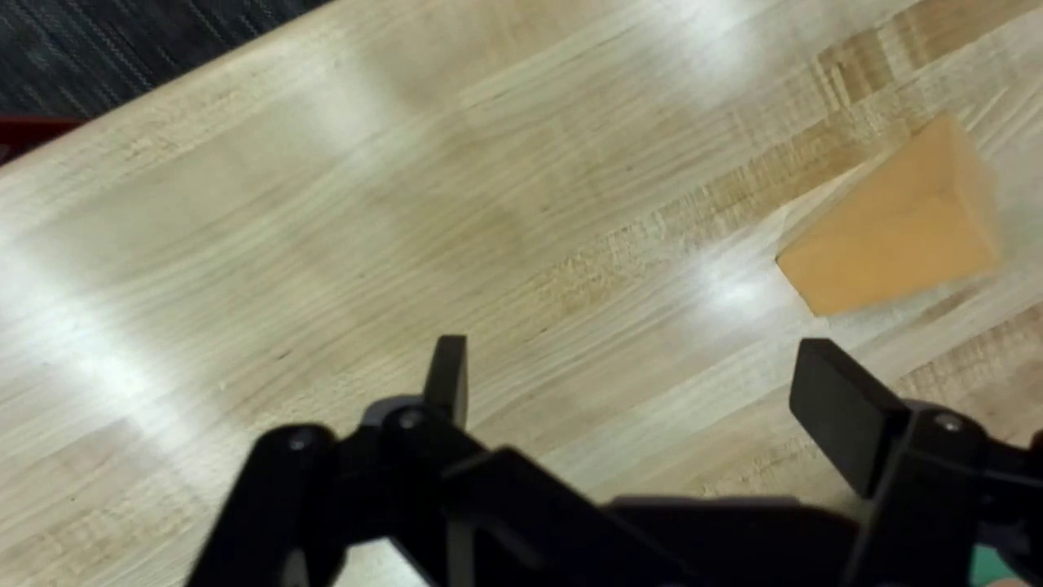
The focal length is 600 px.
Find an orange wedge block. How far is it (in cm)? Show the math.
Pixel: (892, 232)
Edges: (855, 178), (936, 285)
Apparent span = sqrt((936 - 855)^2 + (285 - 178)^2) = 134 px
True span ≈ 5.9 cm
Depth = focal length * true span / apparent span = 600 * 5.9 / 134 = 26.4 cm
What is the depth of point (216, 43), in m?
1.083
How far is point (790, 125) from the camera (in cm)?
27.5
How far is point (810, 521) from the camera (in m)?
0.091
